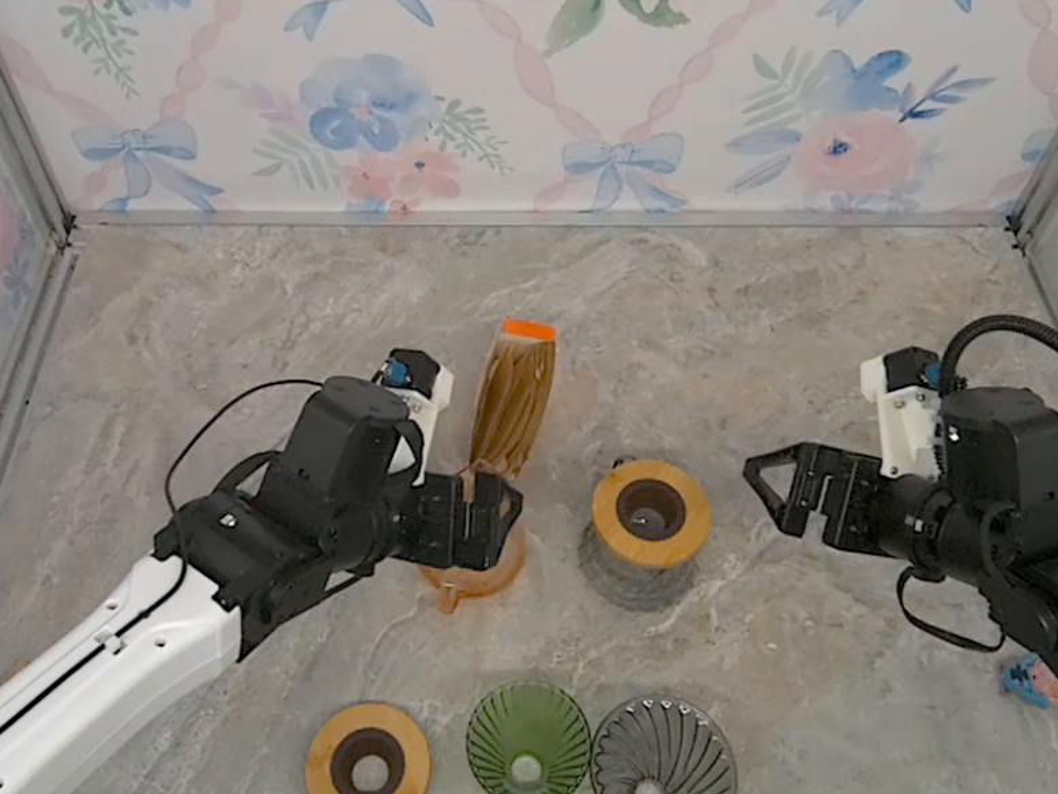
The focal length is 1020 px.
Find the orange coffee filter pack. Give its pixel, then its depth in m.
(511, 421), 0.982 m
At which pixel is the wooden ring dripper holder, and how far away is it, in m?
(676, 548), 0.847 m
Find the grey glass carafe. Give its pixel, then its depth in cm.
(652, 510), 89.6 cm
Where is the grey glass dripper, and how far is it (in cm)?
(663, 774), 81.6 cm
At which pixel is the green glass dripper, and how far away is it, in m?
(527, 745), 0.833 m
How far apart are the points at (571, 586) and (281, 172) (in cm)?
61.6
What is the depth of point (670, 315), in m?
1.16
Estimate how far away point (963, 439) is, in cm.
60.9
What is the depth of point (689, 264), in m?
1.22
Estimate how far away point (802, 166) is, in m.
1.24
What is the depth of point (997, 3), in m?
1.07
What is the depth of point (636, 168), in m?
1.24
